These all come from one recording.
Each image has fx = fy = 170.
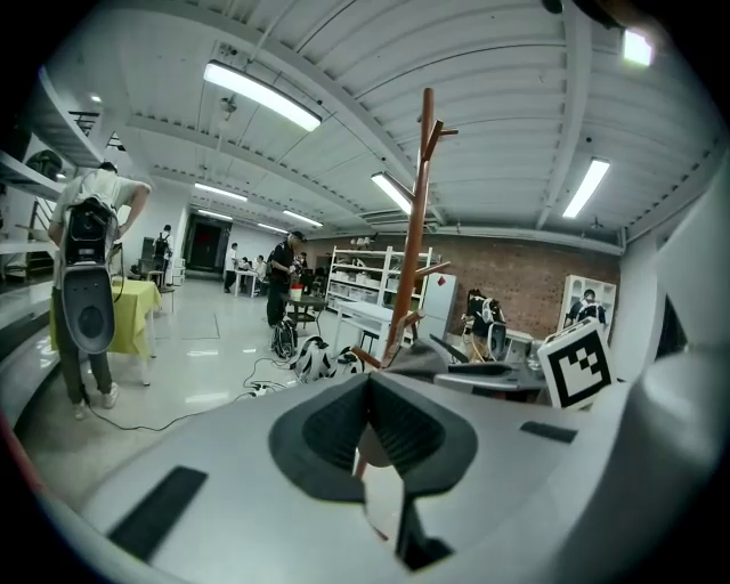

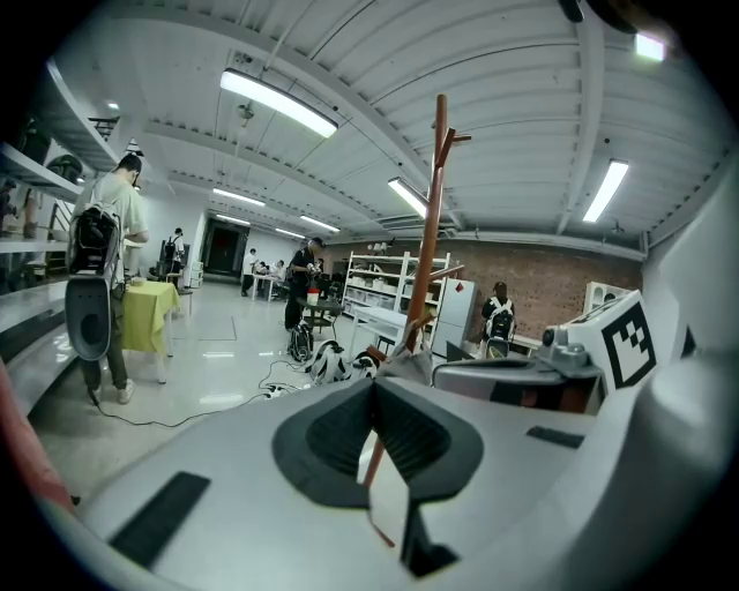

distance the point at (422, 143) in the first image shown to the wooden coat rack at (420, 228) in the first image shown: 0.22 metres
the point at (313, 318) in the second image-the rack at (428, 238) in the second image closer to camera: The rack at (428, 238) in the second image
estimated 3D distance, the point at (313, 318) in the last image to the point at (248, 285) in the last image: 3.22 metres
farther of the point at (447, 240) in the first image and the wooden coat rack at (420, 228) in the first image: The point at (447, 240) in the first image
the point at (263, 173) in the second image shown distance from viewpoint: 2.54 metres
